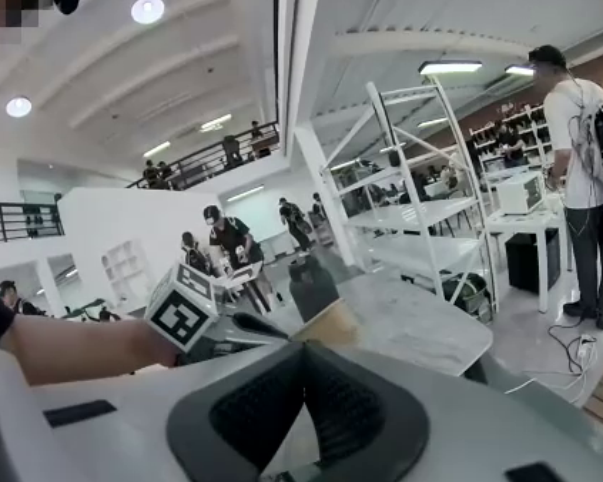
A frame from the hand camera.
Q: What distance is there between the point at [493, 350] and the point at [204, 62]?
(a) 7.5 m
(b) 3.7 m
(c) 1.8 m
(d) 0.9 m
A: a
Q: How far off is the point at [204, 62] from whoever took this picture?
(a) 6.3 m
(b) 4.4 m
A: b
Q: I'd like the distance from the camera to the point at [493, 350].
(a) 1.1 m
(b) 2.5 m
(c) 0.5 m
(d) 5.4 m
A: a
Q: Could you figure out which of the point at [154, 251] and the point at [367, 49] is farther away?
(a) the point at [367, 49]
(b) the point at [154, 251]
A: b
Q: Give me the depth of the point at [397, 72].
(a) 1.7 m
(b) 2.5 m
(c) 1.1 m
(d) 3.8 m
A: b
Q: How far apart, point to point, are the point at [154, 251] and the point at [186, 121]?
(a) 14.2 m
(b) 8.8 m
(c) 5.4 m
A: c
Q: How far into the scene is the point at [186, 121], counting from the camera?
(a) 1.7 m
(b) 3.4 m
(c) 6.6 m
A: c
